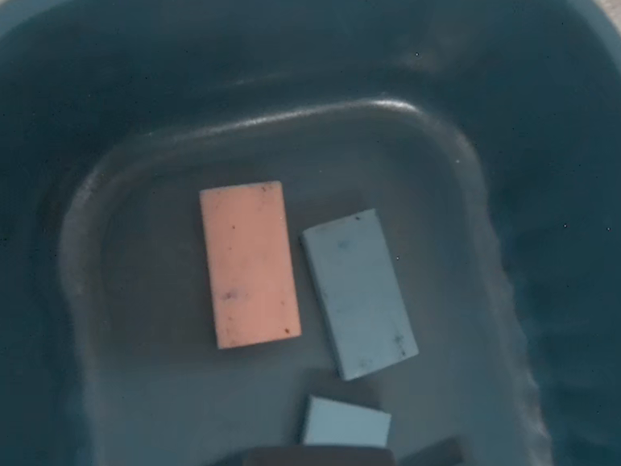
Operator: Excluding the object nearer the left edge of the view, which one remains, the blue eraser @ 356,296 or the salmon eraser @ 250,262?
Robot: the blue eraser
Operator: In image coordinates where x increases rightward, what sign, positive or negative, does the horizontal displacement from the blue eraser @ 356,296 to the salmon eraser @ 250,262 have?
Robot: negative
